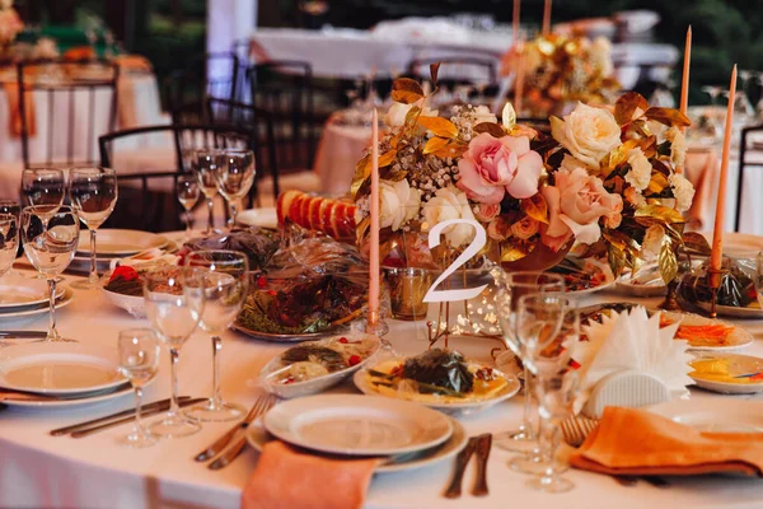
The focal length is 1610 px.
**I need the length of the folded white napkin at (632,351).
1. 0.09m
2. 0.25m
3. 0.05m
4. 0.15m**
4.

**length the plate of food at (438,382) please
1. 0.21m
2. 0.12m**
1.

**Longest visible extent of the tall taper candle at (374,225)?
1. 0.21m
2. 0.30m
3. 0.44m**
2.

